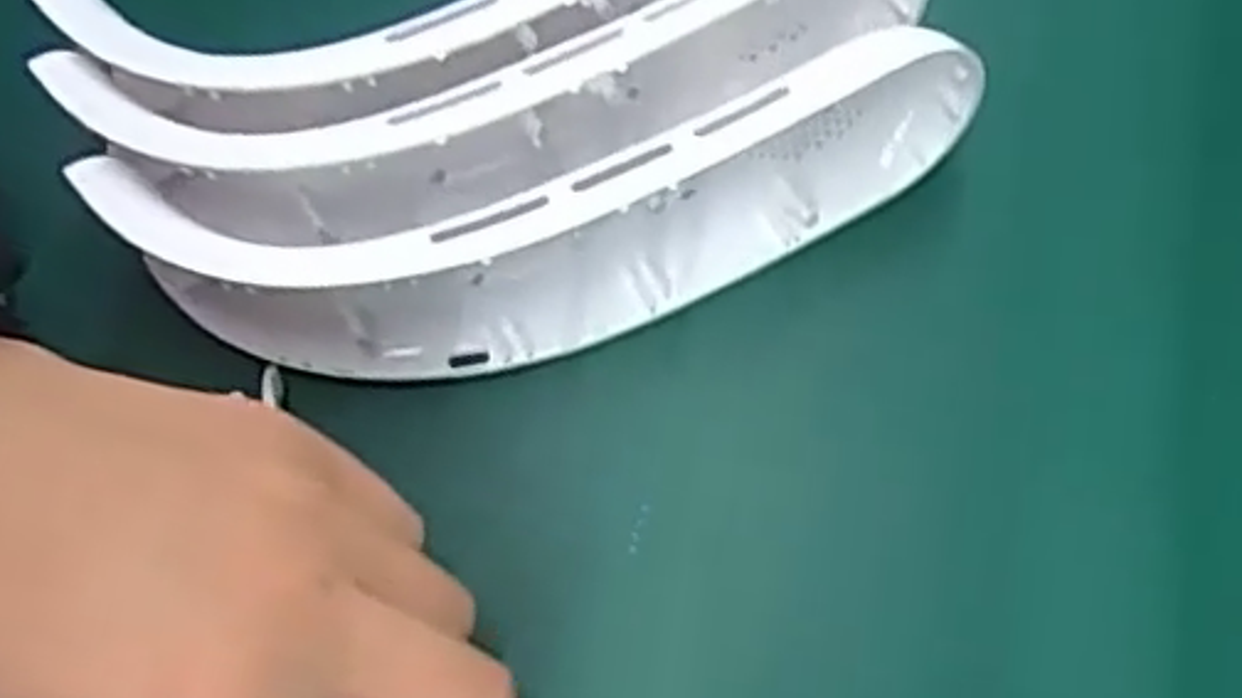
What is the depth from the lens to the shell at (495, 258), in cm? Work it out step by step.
Opposite edges: (89, 207), (981, 68)
True span parallel to the image plane ≈ 20.5 cm
Span in pixels = √((981 - 89)² + (207 - 68)²) = 903 px
Focal length ≈ 1390 px
Depth = focal length × true span / span in pixels = 1390 × 20.5 / 903 = 31.6 cm
